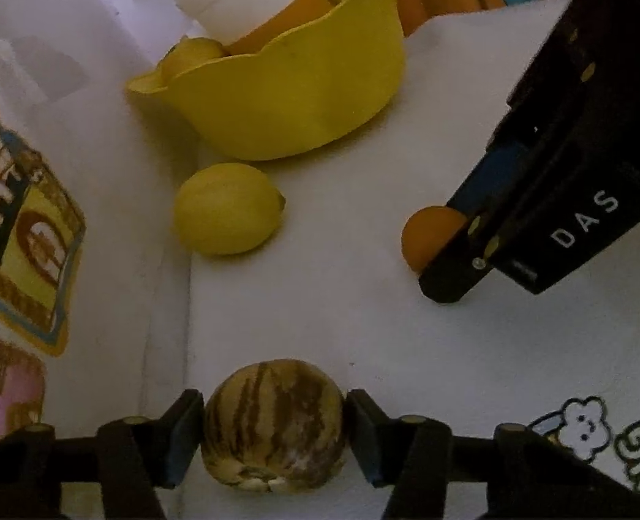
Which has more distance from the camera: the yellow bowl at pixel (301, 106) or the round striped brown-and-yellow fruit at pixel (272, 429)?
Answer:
That's the yellow bowl.
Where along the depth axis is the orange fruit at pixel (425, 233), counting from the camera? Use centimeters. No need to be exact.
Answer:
Around 18 cm.
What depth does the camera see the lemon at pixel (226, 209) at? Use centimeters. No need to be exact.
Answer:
It's roughly 24 cm from the lens.
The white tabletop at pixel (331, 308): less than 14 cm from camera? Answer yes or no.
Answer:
No.
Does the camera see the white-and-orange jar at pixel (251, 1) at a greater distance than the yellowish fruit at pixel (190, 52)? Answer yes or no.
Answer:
No.
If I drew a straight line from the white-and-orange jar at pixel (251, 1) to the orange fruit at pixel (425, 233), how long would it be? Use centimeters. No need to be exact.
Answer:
Approximately 18 cm.
